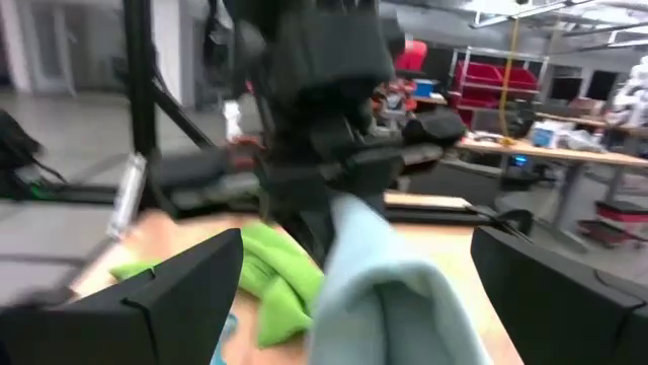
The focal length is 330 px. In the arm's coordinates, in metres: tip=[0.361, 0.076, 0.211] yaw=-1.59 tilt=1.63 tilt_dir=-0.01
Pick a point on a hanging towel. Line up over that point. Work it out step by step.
Hanging towel: pixel (385, 294)
Spot straight below the gripper: (352, 282)
Offset right in the image: about 0.014 m
Offset up in the image: about 0.009 m (measured in the arm's xy plane; from this camera angle, the point appears below the landing spot)
Image right, in the arm's axes = (cos(yaw), sin(yaw)) = (cos(-1.59), sin(-1.59)) = (-0.019, -1.000)
Image up, in the arm's axes = (-sin(yaw), cos(yaw)) = (1.000, -0.019)
Move = offset right * image right + offset up * image up = 0.014 * (-0.019, -1.000) + 0.009 * (1.000, -0.019) = (0.009, -0.014) m
Target = tip + move = (0.361, 0.076) + (0.009, -0.014) = (0.370, 0.062) m
Length of the move = sqrt(0.009^2 + (-0.014)^2) = 0.017 m
Lined up before the move (within 0.02 m)? 0.017 < 0.02, so yes
